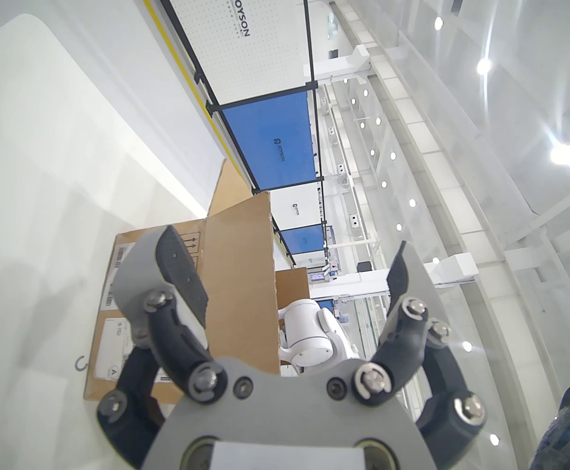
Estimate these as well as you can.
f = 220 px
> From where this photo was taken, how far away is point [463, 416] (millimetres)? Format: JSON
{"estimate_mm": 59}
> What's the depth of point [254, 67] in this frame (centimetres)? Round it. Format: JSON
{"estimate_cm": 202}
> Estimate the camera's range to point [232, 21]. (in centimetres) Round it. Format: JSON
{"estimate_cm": 169}
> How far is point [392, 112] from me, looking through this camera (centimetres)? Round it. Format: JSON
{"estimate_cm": 618}
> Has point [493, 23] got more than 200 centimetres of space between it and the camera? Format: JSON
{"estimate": true}
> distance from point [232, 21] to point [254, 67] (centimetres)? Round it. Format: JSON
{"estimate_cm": 39}
